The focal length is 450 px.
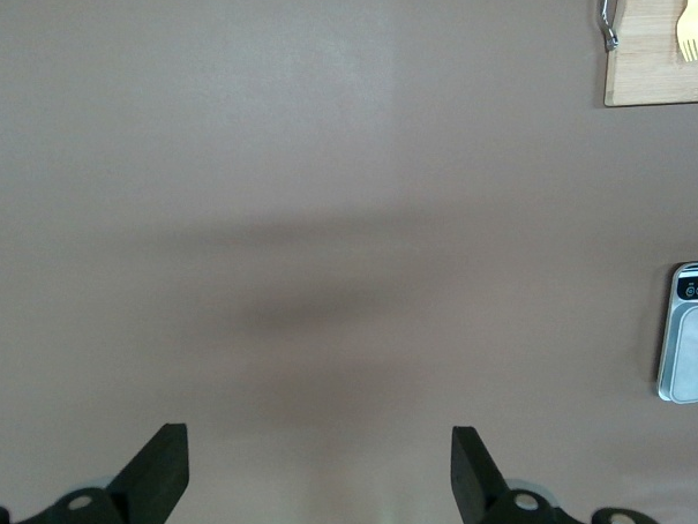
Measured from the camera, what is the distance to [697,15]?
502 mm

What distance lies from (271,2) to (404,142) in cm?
20.0

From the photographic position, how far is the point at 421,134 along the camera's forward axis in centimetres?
50.9

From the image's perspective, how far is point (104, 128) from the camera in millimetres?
473

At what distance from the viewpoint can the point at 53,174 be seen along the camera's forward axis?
48.0 cm

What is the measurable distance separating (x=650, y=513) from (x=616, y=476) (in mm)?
102

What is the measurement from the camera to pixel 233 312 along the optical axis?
0.540 m

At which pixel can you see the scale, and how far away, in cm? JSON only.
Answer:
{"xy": [695, 352], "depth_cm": 58.9}

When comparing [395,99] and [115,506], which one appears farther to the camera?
[395,99]

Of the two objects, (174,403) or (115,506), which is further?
(174,403)

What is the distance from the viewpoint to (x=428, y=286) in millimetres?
558

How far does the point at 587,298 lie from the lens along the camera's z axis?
585 mm

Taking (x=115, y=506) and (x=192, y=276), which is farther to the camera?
(x=192, y=276)

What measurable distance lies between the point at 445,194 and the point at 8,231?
0.494m

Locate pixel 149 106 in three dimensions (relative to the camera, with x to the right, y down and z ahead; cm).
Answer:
(-21.1, -16.4, 47.3)

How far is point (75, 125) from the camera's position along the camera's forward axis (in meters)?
0.470

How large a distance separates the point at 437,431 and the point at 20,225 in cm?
57.1

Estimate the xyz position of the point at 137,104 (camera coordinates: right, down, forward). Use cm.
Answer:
(-22.3, -16.6, 47.1)
